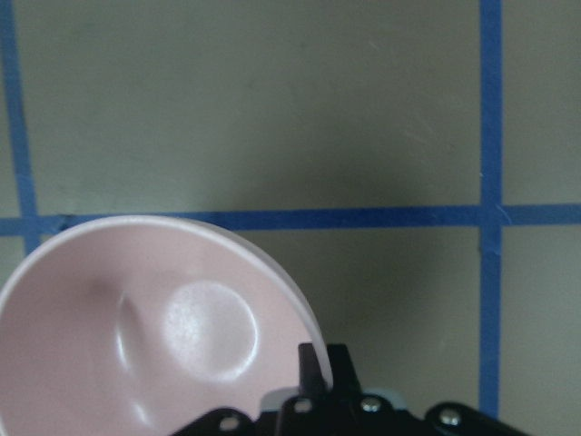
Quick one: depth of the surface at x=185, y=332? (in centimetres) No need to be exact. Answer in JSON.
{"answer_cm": 20}

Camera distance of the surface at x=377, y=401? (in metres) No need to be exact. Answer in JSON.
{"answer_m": 0.11}

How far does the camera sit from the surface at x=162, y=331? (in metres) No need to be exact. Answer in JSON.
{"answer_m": 0.20}

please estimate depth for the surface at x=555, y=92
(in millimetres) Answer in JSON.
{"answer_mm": 198}

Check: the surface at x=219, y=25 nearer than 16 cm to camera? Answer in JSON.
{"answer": false}

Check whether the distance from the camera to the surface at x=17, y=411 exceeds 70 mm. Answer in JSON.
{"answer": true}

